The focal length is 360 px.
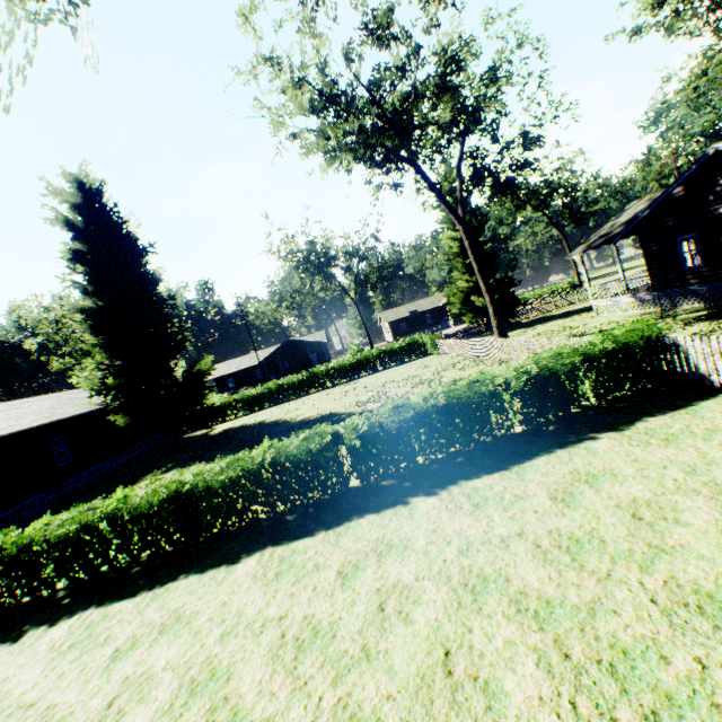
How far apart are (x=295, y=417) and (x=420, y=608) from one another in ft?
60.6

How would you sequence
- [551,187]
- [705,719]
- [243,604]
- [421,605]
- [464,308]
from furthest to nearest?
[551,187]
[464,308]
[243,604]
[421,605]
[705,719]

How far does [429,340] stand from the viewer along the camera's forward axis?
32781 mm

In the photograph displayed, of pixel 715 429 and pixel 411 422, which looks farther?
pixel 411 422

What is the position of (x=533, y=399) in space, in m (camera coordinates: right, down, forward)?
(4.34, 0.98, 9.10)

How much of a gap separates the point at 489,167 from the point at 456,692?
2298cm

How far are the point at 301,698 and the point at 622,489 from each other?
18.8 ft

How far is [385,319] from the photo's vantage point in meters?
67.9

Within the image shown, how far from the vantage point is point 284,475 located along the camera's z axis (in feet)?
28.8

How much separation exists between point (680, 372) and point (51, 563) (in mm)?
16156

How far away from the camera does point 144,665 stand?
18.4 feet

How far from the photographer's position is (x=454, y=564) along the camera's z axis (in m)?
5.61

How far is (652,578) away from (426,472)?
5.20 m

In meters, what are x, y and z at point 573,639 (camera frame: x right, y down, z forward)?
(2.31, 3.02, 3.91)

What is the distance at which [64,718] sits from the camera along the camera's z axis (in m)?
5.08

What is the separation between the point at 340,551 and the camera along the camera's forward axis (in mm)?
6961

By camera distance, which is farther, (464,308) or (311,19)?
(464,308)

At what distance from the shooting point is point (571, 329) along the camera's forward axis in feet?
75.2

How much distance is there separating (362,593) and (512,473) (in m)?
4.08

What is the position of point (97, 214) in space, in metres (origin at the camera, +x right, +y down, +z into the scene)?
(-17.77, -9.86, 24.36)

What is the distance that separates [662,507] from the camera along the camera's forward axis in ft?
17.7

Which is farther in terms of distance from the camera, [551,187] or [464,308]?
[551,187]

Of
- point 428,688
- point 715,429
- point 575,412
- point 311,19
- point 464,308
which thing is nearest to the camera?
point 428,688
